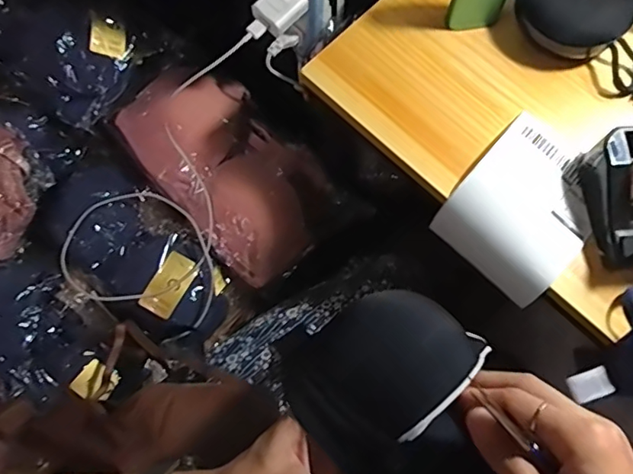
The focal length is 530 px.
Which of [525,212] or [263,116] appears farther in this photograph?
[263,116]

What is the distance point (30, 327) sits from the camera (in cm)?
57.1

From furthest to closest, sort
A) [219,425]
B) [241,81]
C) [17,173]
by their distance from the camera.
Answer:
[241,81] > [17,173] > [219,425]

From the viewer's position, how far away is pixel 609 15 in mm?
421

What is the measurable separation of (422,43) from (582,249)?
8.65 inches

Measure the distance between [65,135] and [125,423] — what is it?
14.02 inches

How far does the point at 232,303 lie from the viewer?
63.9cm

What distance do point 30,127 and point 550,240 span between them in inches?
21.85

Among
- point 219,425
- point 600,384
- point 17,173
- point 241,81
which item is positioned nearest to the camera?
point 600,384

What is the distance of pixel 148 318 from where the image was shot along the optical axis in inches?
23.19

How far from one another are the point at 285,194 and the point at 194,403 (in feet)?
0.807

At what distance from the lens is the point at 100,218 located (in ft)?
1.978

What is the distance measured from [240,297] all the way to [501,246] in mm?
336

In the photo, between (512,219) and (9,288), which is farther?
(9,288)

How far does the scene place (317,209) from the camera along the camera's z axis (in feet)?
1.979

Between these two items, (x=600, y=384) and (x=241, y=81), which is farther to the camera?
(x=241, y=81)

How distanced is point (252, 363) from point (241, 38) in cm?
31.3

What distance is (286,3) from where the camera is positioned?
47.2 centimetres

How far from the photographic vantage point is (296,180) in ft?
1.934

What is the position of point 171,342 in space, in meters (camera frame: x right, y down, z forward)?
(-0.162, 0.118, 0.589)

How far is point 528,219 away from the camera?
40.5 centimetres

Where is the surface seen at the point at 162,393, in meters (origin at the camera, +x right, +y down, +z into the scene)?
(-0.132, 0.133, 0.450)

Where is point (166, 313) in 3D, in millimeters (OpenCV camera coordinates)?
(-164, 84, 579)
